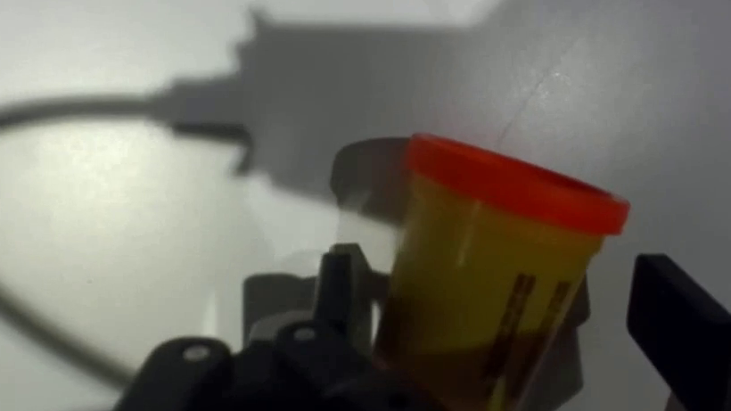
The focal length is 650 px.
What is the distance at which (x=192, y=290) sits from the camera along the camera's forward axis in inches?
6.71

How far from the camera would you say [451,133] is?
0.577ft

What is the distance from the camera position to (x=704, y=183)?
0.189 m

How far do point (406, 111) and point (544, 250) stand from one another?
61 millimetres

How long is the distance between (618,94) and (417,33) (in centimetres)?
6.0

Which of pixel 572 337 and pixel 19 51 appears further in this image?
pixel 572 337

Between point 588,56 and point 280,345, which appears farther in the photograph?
point 588,56

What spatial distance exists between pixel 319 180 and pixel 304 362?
6.9cm

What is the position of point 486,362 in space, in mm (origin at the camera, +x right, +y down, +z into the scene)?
(25, 33, 136)

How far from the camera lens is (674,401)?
0.639 ft

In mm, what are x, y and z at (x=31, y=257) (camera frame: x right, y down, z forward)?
(-83, 13, 164)

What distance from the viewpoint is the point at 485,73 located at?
0.575ft

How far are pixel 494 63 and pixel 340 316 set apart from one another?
8.6 cm

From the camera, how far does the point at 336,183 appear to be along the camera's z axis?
17.3 centimetres

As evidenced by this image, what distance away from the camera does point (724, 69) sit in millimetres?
186

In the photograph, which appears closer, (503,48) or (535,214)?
(535,214)

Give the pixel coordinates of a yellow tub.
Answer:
(487, 262)

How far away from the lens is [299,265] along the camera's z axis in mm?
174

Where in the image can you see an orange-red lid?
(519, 184)
